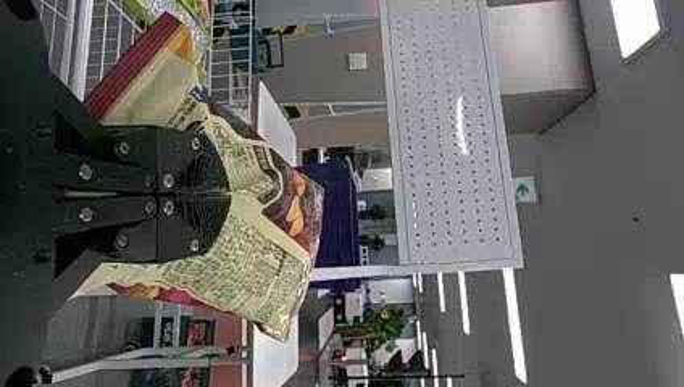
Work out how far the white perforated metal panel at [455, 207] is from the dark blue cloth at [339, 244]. 843 millimeters
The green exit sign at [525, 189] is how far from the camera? 3091 millimeters
